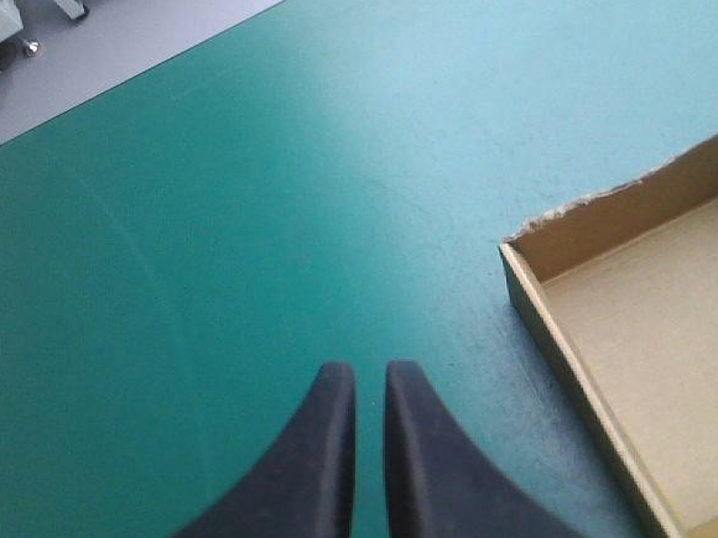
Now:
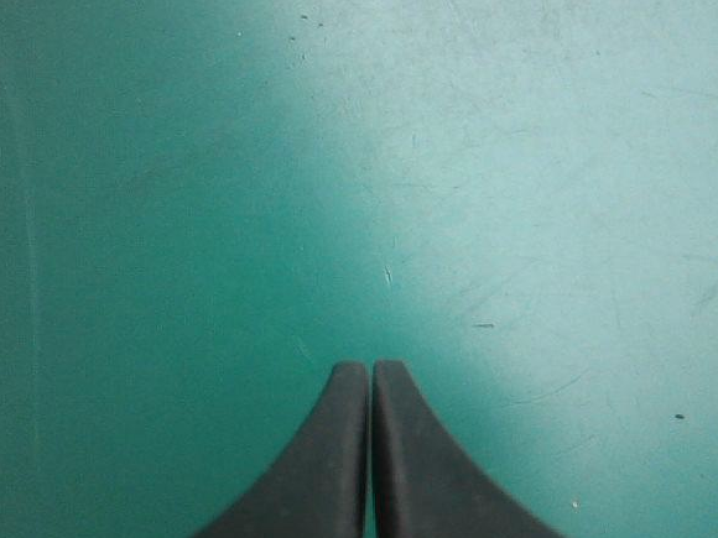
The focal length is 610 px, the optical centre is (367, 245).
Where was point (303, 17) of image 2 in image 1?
hidden
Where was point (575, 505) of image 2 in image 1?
out of view
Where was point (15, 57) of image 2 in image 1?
[214, 429]
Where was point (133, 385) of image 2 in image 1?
out of view
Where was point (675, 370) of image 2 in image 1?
out of view
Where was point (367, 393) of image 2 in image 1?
on the gripper
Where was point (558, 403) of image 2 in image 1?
out of view
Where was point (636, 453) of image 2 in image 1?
out of view
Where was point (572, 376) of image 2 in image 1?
out of view
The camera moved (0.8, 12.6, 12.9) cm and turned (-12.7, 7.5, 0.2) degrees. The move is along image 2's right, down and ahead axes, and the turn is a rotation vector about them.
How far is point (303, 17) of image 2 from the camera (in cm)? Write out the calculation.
Match in image 1: hidden, so can't triangulate
Estimated depth ≈ 28.7 cm
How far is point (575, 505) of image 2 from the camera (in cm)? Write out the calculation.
Match in image 1: out of view, so can't triangulate
Estimated depth ≈ 24.7 cm
